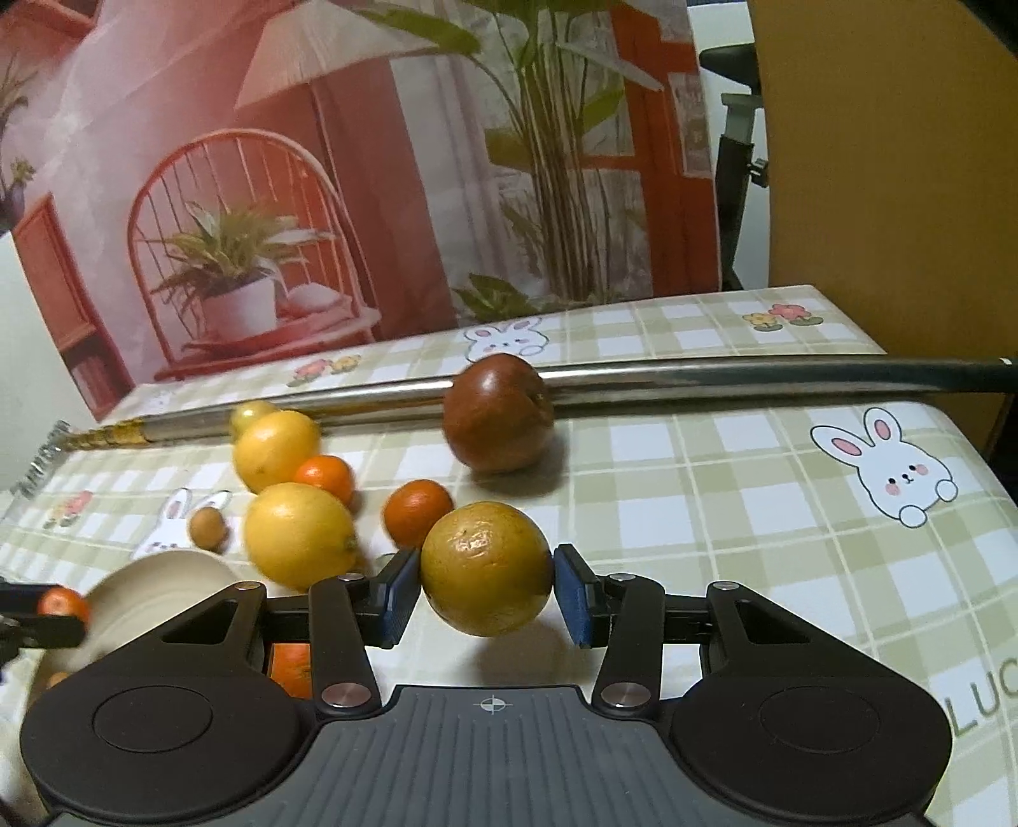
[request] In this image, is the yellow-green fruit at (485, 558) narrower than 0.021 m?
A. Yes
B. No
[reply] B
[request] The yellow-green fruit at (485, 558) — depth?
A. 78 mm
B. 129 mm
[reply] B
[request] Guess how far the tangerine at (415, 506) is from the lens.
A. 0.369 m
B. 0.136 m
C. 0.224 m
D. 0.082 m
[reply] C
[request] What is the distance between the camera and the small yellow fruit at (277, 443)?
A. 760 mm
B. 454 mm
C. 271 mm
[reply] C
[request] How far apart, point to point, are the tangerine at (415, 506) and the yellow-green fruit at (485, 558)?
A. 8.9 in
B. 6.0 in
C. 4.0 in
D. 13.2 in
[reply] C
